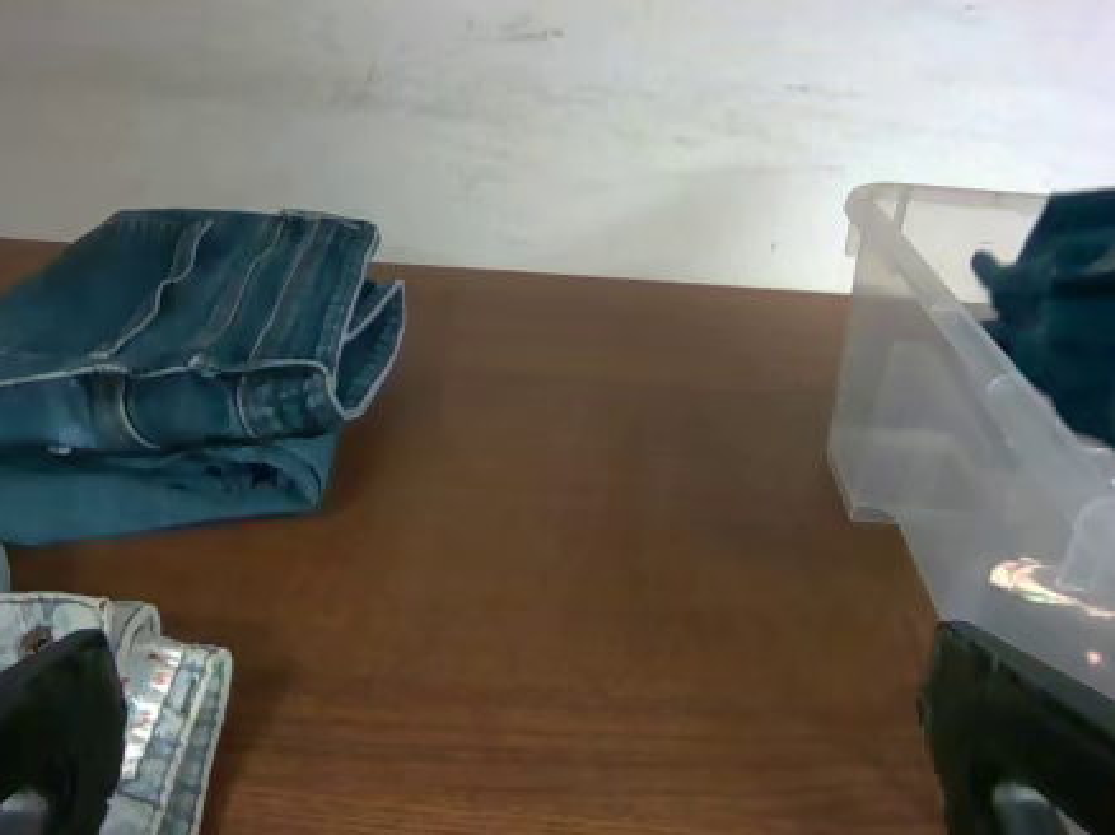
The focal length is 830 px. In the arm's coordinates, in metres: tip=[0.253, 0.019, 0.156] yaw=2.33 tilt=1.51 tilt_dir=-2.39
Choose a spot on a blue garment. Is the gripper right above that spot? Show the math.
Blue garment: at (133, 403)
Going straight down, the gripper lands: below the picture
Gap right in the picture ~ -0.160 m
Gap up in the picture ~ 0.229 m
Picture right, in the arm's axes = (cos(yaw), sin(yaw)) = (cos(2.33), sin(2.33)) = (-0.688, 0.725)
Picture up, in the arm's axes = (-sin(yaw), cos(yaw)) = (-0.725, -0.688)
Move = gap right * picture right + gap up * picture up = -0.160 * (-0.688, 0.725) + 0.229 * (-0.725, -0.688) = (-0.056, -0.274) m
Target = tip + move = (0.253, 0.019) + (-0.056, -0.274) = (0.197, -0.255) m
Distance to move = sqrt((-0.056)**2 + (-0.274)**2) = 0.280 m
Lined up (within 0.02 m)? 0.280 >= 0.02, so no
